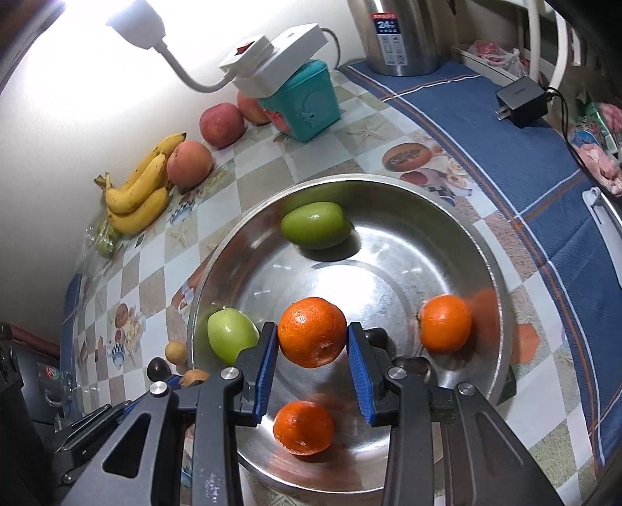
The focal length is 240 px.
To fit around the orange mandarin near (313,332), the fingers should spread 3 cm.
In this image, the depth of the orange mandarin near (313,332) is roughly 11 cm.
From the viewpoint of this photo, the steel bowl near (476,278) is 12 cm away.
